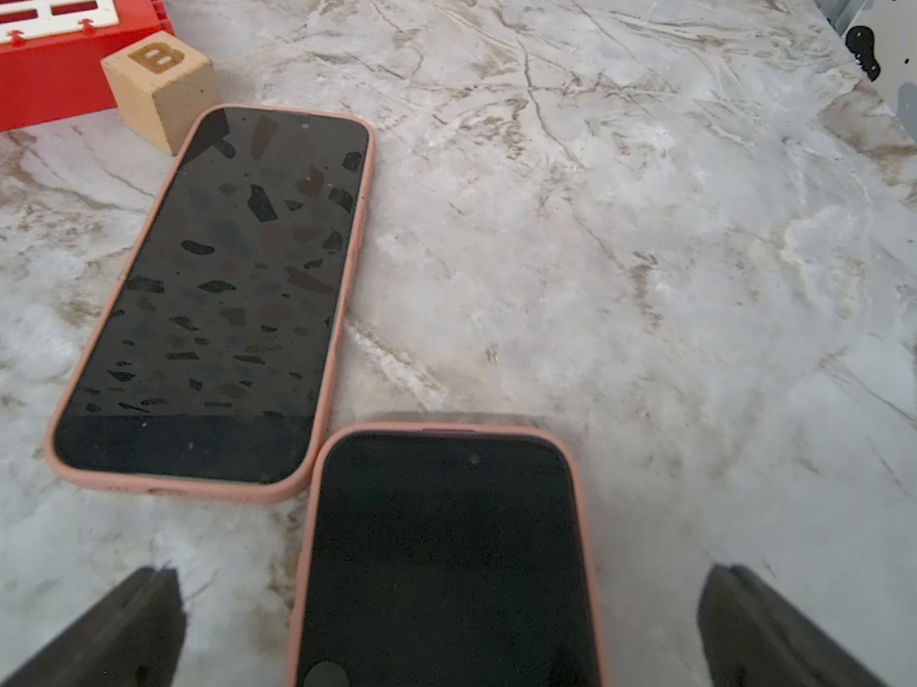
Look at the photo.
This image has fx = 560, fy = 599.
Q: Name the horizontal side of the gripper, as seen in the picture, where the wooden cube near [156, 72] is. Format: JSON
A: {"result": "left"}
Q: From the pink-cased phone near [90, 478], is the gripper toward the left or right edge of the image? Format: JSON
A: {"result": "right"}
Q: Is the wooden cube near [156, 72] supposed to come closer to the camera or go farther from the camera to get to the pink-cased phone? Format: JSON
A: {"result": "closer"}
Q: Can you tell me whether the gripper should move up or down in the image to get away from the wooden cube near [156, 72]? Format: JSON
A: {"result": "down"}
